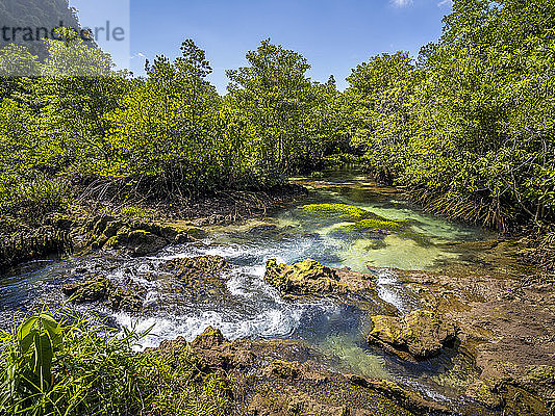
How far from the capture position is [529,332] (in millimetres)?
4481

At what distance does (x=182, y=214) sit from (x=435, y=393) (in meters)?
10.8

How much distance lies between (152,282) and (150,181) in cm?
822

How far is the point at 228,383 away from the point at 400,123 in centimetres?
1802

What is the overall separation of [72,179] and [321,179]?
17.0 metres

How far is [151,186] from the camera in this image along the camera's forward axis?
13.4 meters

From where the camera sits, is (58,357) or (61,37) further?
(61,37)

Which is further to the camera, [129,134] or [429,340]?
[129,134]

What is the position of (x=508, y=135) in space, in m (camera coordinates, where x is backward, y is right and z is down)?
(-9.05, 7.38, -2.31)

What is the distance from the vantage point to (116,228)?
891cm

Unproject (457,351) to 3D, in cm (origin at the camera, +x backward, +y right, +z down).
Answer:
(-421, 266, 211)

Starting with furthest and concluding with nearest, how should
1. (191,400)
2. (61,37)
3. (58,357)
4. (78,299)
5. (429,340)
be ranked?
(61,37) > (78,299) > (429,340) > (191,400) > (58,357)

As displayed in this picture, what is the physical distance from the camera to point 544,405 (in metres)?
3.18

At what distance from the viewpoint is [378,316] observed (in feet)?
16.0

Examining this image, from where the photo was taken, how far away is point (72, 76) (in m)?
17.9

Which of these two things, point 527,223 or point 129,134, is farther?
point 129,134

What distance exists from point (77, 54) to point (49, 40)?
5.38ft

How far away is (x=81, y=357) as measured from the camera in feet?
6.52

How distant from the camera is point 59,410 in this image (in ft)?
5.76

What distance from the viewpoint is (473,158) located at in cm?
1021

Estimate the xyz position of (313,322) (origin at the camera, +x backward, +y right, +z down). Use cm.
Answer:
(-518, 66, 206)

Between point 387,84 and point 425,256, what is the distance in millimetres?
21288

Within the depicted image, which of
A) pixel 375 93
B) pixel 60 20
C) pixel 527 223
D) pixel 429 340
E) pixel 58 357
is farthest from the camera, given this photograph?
pixel 60 20
